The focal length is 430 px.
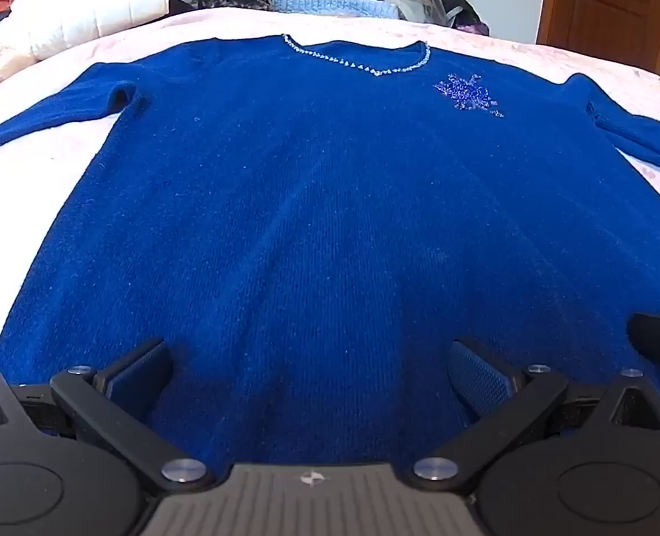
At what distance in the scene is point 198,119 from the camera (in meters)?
0.298

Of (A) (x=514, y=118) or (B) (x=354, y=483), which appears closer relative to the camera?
(B) (x=354, y=483)

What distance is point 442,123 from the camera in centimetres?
30.7

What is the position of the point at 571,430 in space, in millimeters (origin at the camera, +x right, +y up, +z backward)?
(57, -39, -85)

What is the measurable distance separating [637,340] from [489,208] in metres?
0.107

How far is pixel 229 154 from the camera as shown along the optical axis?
0.254 m

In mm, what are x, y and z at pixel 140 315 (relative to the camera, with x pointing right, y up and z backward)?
(-74, -19, -157)

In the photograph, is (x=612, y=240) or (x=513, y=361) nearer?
(x=513, y=361)

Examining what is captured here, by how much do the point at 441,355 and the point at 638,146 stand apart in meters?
0.337

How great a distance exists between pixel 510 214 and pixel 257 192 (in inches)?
5.41

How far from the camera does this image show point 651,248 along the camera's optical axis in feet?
0.675

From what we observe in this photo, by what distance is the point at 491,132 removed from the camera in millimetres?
303

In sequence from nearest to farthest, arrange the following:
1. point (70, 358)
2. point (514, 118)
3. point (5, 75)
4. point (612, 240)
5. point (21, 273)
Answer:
point (70, 358) → point (21, 273) → point (612, 240) → point (514, 118) → point (5, 75)

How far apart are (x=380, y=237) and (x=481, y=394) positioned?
0.101 metres

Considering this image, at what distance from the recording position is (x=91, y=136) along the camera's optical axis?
0.277 metres

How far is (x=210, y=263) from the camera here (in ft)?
0.590

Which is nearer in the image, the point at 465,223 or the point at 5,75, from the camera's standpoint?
the point at 465,223

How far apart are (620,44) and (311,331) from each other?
8.919ft

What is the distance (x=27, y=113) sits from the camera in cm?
29.5

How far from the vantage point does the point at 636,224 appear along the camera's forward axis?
0.736 ft

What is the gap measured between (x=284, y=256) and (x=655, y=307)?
183 mm

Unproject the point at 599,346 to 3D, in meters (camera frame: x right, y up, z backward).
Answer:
(0.113, -0.034, -0.154)

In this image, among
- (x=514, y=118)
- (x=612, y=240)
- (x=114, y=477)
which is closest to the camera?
(x=114, y=477)
